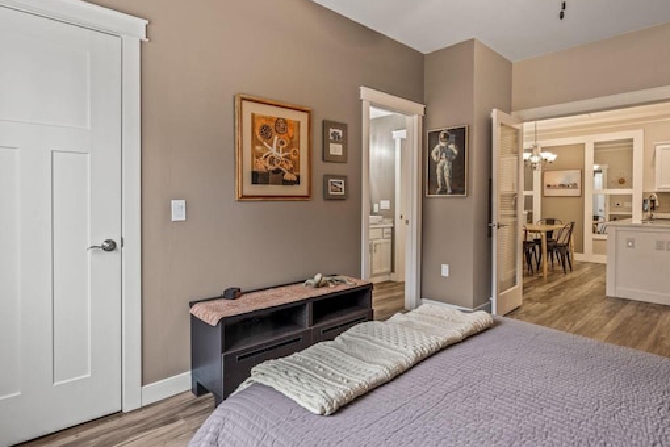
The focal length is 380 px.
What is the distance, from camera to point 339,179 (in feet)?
10.6

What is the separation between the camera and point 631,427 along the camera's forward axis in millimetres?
958

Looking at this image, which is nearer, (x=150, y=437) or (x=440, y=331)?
(x=440, y=331)

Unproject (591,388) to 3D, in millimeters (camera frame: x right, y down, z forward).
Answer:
(771, 491, 1153)

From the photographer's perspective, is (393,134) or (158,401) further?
(393,134)

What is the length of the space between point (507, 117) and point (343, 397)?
11.7 ft

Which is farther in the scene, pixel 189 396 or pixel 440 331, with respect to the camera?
pixel 189 396

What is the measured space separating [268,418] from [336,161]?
2.37 metres

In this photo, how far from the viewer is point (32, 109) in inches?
73.5

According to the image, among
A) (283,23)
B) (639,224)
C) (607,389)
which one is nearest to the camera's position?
(607,389)

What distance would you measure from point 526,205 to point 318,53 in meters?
6.76

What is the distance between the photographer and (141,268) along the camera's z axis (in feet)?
7.32

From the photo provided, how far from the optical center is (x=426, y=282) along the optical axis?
13.3ft

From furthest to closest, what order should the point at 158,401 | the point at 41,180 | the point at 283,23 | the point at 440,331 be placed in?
the point at 283,23 → the point at 158,401 → the point at 41,180 → the point at 440,331

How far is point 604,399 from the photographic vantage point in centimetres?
109

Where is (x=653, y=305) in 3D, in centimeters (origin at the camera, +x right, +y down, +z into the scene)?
(357, 91, 424)

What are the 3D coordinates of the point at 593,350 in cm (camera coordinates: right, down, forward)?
(98, 48, 145)

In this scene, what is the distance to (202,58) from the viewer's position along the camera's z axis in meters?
2.39

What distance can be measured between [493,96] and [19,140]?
12.7 ft

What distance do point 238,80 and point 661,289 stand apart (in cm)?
498

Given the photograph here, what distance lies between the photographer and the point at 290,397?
113 cm

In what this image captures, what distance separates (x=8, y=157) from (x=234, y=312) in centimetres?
131

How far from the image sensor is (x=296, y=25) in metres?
2.86
